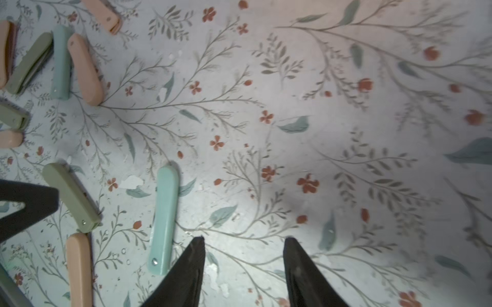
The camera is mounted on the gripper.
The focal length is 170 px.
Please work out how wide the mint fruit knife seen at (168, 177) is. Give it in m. 0.021 meters
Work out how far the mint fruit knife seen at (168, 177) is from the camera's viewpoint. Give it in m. 0.175 meters
